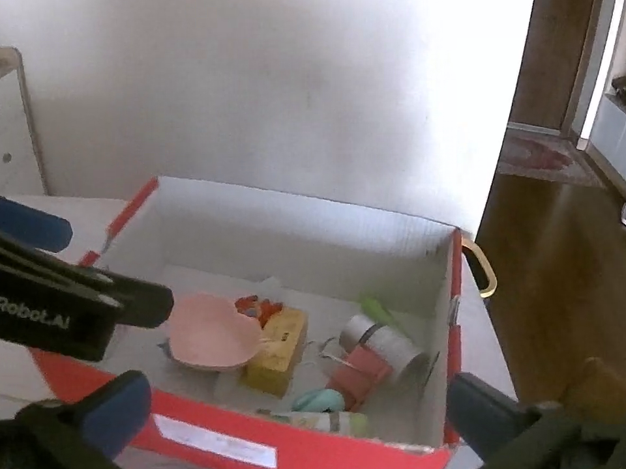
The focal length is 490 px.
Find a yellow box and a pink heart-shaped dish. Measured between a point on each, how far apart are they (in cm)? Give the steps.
Yellow box: pixel (279, 351), depth ~ 38.2 cm
Pink heart-shaped dish: pixel (214, 331), depth ~ 37.0 cm
Offset across the image ~ 5.3 cm
Depth offset = 38.2 - 37.0 = 1.2 cm
Total distance = sqrt(offset across the image**2 + depth offset**2) = sqrt(5.3**2 + 1.2**2) = 5.4 cm
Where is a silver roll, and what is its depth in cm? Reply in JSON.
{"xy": [380, 338], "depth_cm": 38.3}
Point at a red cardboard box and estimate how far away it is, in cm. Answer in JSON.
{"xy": [312, 455], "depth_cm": 26.8}
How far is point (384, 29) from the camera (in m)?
1.018
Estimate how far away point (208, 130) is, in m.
1.210
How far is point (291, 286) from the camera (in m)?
0.478
